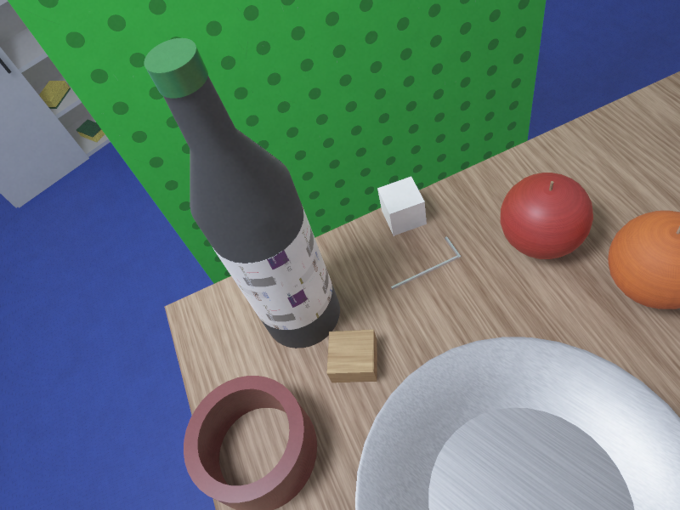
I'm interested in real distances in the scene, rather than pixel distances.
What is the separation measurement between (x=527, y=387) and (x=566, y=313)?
85mm

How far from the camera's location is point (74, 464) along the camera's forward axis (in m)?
1.464

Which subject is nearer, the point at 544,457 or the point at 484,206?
the point at 544,457

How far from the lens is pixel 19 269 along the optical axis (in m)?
1.913

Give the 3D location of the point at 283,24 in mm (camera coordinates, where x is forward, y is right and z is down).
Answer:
(697, -73, -297)

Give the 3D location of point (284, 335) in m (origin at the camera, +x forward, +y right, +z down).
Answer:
(0.498, -0.051, 0.074)

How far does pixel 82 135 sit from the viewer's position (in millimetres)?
2229

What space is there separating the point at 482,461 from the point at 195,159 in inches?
12.40

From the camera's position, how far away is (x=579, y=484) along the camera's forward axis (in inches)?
16.03

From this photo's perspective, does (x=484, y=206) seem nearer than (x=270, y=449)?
No

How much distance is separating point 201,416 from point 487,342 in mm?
248

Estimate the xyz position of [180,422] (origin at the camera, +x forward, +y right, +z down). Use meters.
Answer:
(1.476, -0.434, 0.455)

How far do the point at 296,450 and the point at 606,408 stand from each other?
0.245 meters

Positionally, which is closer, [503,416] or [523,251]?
[503,416]

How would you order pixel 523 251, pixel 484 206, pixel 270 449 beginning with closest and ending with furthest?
pixel 270 449, pixel 523 251, pixel 484 206

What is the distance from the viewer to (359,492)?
0.413 metres

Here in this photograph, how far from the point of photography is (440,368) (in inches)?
18.08

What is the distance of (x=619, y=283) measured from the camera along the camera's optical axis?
1.509 ft

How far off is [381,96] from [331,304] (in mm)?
460

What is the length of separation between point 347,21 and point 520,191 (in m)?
0.384

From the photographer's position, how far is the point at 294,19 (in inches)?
27.48

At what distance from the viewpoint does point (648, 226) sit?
440 mm

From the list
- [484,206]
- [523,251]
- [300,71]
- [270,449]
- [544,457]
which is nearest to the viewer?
[544,457]
